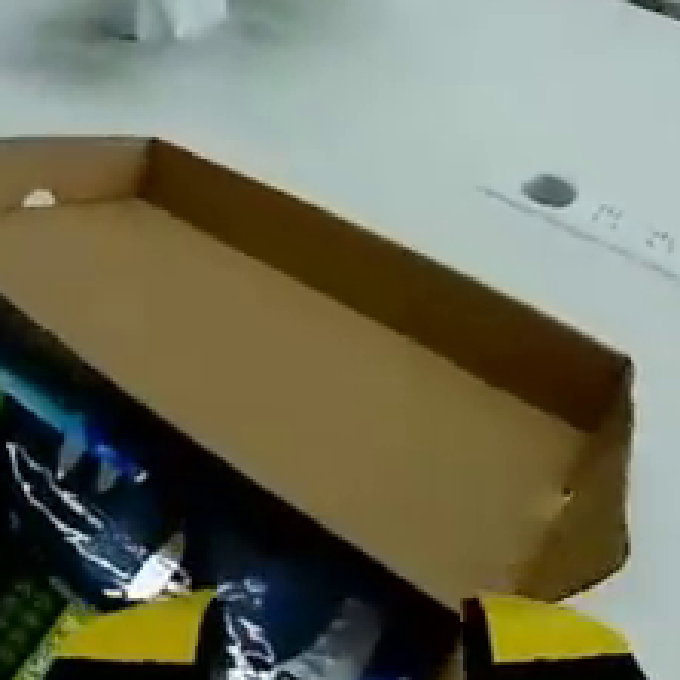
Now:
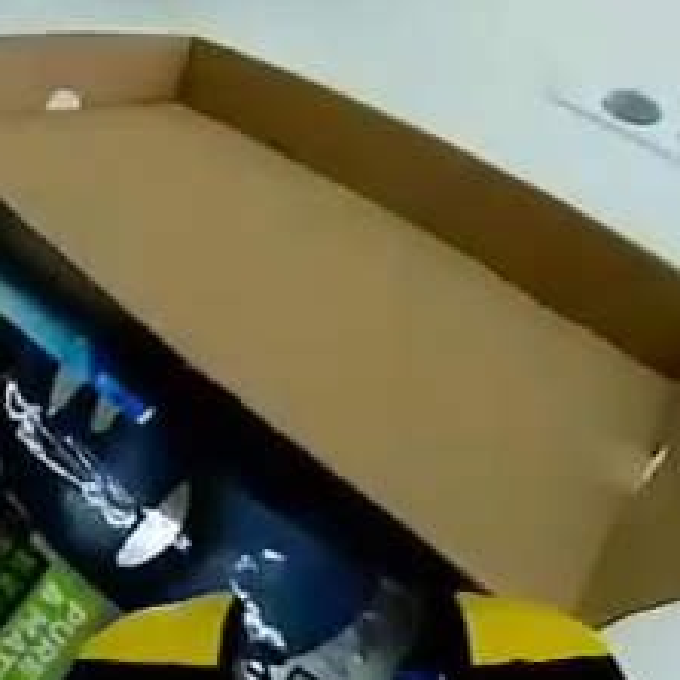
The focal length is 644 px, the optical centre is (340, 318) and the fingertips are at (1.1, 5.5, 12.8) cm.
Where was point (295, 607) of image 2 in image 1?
[280, 622]
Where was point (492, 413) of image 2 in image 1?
[429, 464]
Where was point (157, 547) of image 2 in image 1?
[160, 583]
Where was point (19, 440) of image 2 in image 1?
[31, 501]
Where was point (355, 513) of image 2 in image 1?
[327, 548]
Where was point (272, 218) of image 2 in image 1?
[235, 308]
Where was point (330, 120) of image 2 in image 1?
[280, 218]
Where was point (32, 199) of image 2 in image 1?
[23, 290]
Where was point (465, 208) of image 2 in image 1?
[399, 294]
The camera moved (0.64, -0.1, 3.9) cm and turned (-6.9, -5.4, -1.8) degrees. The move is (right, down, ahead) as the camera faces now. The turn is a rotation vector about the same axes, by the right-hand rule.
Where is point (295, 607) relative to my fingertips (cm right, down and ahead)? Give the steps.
Same point in image 1: (280, 622)
Lens distortion: too large to triangulate
Depth ≈ 13.1 cm
Right of the camera ≈ -1.0 cm
Down from the camera ≈ 6.4 cm
Offset = (right, down, depth) - fingertips = (-1.0, 6.4, 13.1) - (1.1, 5.5, 12.8) = (-2.1, 0.9, 0.3) cm
Between the fingers? maybe
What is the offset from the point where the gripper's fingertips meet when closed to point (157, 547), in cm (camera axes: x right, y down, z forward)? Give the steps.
Same point in image 1: (160, 583)
Lens distortion: large, but it has little effect on this depth
With the camera's turn undone = (160, 583) rotated by (6.9, 5.4, 1.8) degrees = (223, 487)
Shift in x = 223 - 157 = 66 px
Pixels from centre = 223 - 340 = -117 px
Depth = (focal length · move right - pixels from centre · move ahead) / shift = (644 · 0.64 - (-117) · 3.9) / 66 = (412.16 - (-456.3)) / 66 = 868.46 / 66 = 13.2 cm
Right of the camera ≈ -4.1 cm
Down from the camera ≈ 5.1 cm
Offset = (right, down, depth) - fingertips = (-4.1, 5.1, 13.2) - (1.1, 5.5, 12.8) = (-5.2, -0.4, 0.4) cm
Between the fingers? no
